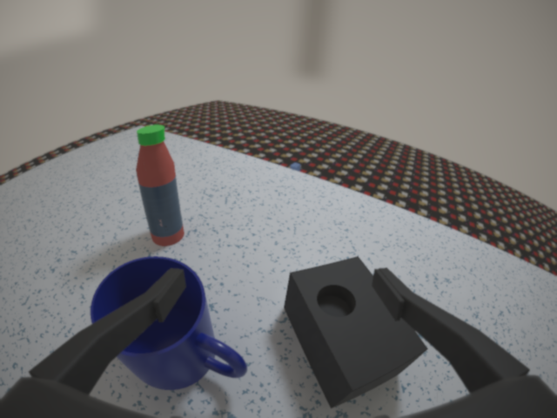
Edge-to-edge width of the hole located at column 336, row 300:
0.03 m
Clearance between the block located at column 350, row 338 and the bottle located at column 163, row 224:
0.15 m
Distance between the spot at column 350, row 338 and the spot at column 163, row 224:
0.23 m
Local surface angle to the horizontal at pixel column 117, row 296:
90 degrees
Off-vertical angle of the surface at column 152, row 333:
90 degrees
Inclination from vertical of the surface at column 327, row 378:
0 degrees
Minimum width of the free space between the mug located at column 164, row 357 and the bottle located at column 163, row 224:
0.09 m
